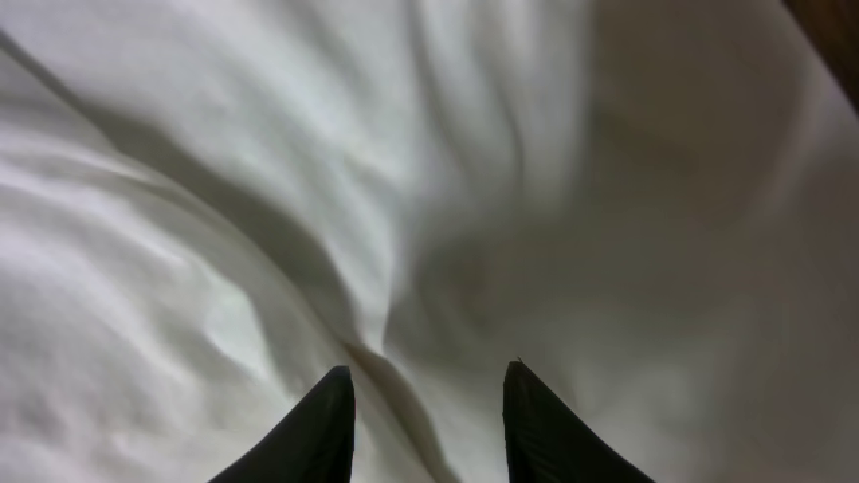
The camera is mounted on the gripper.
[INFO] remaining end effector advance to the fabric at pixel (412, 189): 4.1 centimeters
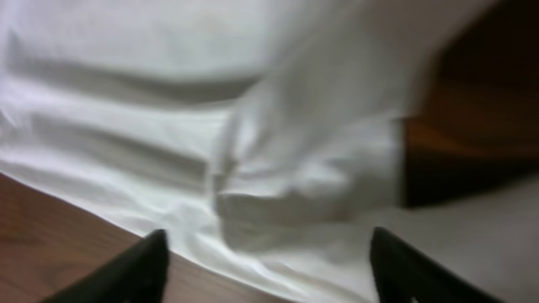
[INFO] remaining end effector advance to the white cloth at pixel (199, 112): 10.0 centimeters
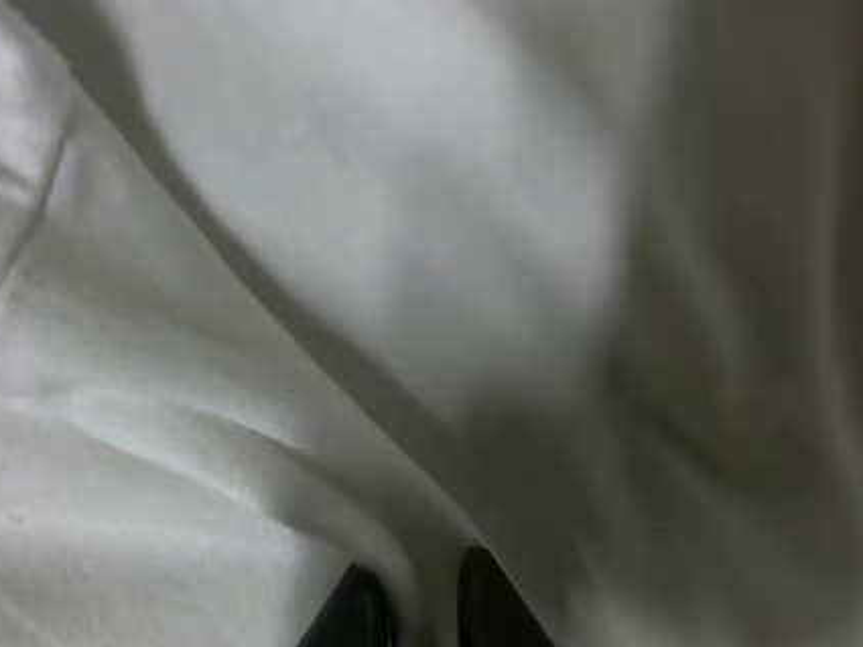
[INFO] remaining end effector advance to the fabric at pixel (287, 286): 2.2 centimeters
